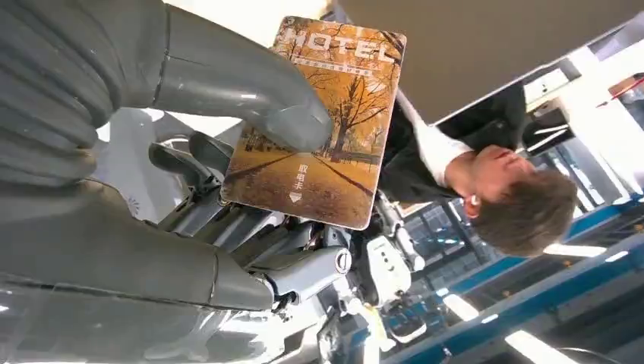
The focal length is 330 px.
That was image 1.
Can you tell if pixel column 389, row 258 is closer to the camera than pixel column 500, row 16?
Nope.
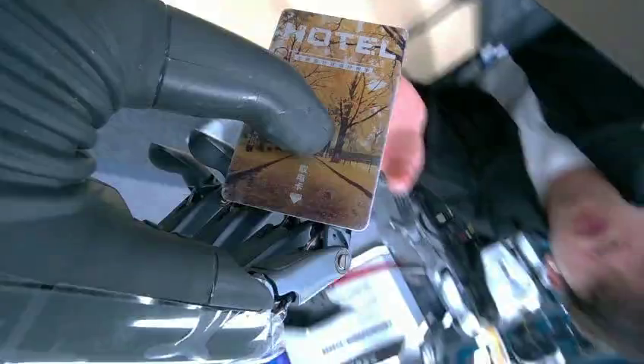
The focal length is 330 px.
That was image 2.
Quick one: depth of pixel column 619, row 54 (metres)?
Roughly 0.24 meters from the viewpoint.
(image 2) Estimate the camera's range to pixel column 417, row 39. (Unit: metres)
0.47 meters or so.
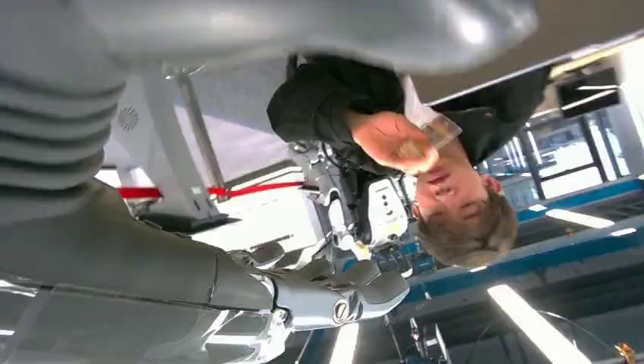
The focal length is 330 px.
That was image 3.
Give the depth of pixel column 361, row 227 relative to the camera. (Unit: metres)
Maybe 1.92 meters.
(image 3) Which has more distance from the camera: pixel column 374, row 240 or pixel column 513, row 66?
Pixel column 374, row 240 lies farther out.
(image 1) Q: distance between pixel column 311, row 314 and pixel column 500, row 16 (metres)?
It's about 5.41 meters.
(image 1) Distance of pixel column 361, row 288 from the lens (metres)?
It's 1.91 meters away.
